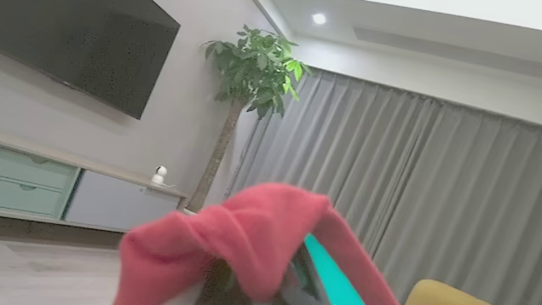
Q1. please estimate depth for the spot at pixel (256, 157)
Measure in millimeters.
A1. 4178 millimeters.

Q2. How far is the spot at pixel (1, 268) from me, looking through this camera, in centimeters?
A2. 174.4 centimeters.

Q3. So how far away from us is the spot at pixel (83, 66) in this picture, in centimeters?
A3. 238.5 centimeters.

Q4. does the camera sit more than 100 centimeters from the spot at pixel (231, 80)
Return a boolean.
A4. True

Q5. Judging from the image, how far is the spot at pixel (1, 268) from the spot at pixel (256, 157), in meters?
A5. 2.685 meters.

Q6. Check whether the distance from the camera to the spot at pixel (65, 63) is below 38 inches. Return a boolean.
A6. False

